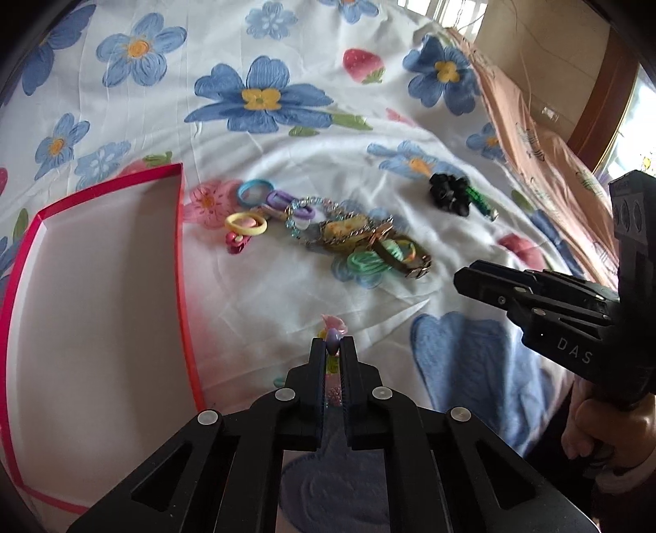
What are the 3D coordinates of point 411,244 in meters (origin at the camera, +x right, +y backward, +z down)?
(0.084, -0.253, -0.035)

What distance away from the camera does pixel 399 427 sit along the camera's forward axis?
63 mm

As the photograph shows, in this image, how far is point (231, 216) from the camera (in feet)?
0.741

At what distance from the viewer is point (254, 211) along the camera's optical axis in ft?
0.807

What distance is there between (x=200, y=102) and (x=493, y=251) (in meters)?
0.562

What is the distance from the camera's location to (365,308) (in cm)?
20.7

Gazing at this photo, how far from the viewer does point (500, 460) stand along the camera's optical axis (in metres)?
0.045

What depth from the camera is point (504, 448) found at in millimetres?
47

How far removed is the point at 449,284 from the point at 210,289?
8.59 inches

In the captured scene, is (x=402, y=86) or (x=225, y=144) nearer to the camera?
(x=225, y=144)

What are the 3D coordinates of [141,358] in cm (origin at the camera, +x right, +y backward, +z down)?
(-13.1, -13.9, 5.5)

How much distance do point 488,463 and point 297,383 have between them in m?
0.070

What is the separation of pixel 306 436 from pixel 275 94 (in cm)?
56.4

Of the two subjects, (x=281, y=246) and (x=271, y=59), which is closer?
(x=281, y=246)

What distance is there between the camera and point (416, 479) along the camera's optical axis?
4.3 cm

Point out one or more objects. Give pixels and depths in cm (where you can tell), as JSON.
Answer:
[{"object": "red tray", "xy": [176, 264]}, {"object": "flowered bedsheet", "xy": [369, 287], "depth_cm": 22.0}, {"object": "bead bracelet", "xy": [332, 341]}]

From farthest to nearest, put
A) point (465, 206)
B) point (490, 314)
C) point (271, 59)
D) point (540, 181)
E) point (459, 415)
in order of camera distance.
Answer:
1. point (540, 181)
2. point (271, 59)
3. point (465, 206)
4. point (490, 314)
5. point (459, 415)

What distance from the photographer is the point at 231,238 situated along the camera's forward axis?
216 millimetres
